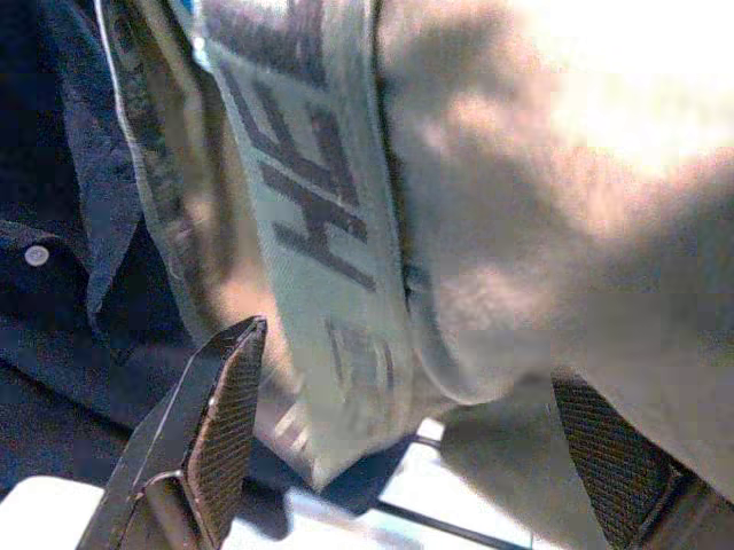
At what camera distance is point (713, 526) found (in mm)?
72

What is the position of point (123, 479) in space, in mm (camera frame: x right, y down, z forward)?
(-36, 31, 69)

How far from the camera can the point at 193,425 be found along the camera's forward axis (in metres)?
0.075

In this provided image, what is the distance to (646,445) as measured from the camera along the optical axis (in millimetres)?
70

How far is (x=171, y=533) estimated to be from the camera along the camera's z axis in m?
0.070

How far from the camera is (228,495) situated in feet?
0.266

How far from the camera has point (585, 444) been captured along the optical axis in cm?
8.6

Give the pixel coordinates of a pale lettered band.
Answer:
(310,217)

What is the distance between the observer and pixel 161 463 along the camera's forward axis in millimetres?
69

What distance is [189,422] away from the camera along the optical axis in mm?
76

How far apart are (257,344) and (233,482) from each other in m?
0.029

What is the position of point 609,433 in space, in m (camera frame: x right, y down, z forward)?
(0.041, 0.028, 0.078)

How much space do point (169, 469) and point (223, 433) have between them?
0.013m
